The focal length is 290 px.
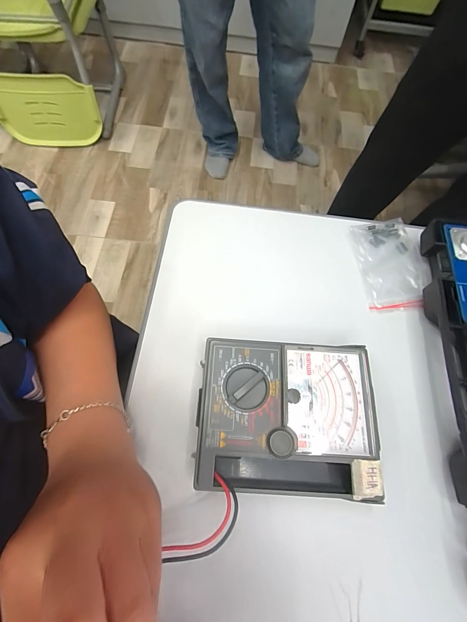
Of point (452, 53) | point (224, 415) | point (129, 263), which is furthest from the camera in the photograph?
point (129, 263)

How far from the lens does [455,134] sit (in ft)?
1.703

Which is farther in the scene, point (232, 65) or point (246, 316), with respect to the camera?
point (232, 65)

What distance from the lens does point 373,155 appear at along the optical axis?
61.3 cm

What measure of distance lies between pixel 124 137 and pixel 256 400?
1353mm

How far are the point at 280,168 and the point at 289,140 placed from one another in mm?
139

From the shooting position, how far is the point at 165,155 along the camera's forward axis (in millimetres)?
1213

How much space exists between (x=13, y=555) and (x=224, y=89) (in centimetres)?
116.5

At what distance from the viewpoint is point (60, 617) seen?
0.325 ft

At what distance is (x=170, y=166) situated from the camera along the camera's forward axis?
3.929 feet

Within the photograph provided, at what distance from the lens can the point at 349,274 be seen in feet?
1.096

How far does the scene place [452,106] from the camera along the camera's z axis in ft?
1.525

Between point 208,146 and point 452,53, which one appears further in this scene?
point 208,146

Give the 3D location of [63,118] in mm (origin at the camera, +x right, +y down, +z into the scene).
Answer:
(-656, -744, 1133)

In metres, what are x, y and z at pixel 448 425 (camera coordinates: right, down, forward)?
(0.205, 0.109, 0.280)

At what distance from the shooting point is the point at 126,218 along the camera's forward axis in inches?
43.40

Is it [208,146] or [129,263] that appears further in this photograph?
[208,146]

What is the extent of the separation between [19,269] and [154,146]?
1233mm

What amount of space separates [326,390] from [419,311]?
0.151 meters

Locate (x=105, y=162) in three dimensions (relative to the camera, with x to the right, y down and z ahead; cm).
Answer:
(-52.7, -60.9, 120.6)

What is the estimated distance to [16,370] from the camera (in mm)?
209

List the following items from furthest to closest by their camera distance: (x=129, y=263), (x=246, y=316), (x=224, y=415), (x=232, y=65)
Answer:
1. (x=232, y=65)
2. (x=129, y=263)
3. (x=246, y=316)
4. (x=224, y=415)

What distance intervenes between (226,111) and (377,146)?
2.106ft
